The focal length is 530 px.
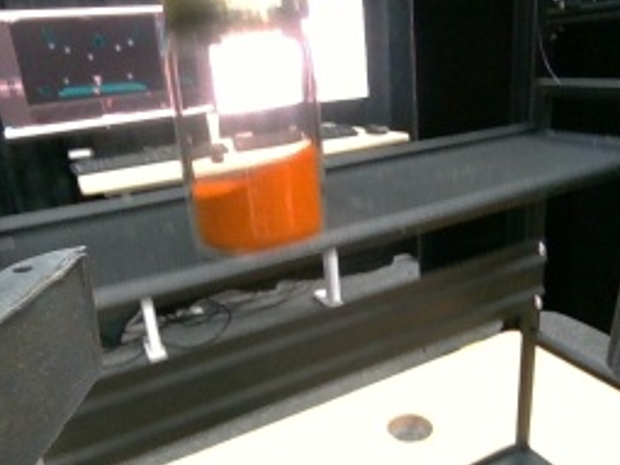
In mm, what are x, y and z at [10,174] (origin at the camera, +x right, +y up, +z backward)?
(-1012, 198, -1749)

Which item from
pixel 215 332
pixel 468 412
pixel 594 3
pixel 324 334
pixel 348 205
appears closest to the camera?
pixel 348 205

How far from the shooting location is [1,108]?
1.533m

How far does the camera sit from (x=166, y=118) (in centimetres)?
179.5

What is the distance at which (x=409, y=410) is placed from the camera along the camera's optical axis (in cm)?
51.6

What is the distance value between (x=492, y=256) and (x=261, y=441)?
0.274 meters

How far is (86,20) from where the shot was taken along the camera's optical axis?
1.612 m

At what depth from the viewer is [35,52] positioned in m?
1.555

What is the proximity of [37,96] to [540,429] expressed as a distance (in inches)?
64.07

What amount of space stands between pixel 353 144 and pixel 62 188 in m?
1.034

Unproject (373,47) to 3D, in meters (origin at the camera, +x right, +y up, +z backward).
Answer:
(0.258, 0.758, -2.171)

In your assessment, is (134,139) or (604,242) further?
(134,139)

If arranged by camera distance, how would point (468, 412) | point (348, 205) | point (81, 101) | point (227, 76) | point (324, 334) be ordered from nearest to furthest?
point (227, 76) < point (348, 205) < point (324, 334) < point (468, 412) < point (81, 101)

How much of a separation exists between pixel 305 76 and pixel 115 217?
0.134 m

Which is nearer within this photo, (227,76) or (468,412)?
(227,76)

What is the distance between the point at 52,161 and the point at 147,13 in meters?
0.602

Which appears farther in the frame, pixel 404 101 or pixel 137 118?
pixel 404 101

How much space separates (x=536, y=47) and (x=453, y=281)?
4.056 feet

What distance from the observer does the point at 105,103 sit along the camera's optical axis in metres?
1.682

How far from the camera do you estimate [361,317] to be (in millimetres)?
322

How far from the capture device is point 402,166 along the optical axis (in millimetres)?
320

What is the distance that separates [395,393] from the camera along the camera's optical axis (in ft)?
1.781

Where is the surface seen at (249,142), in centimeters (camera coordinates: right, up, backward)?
(-2.2, 3.3, -19.1)
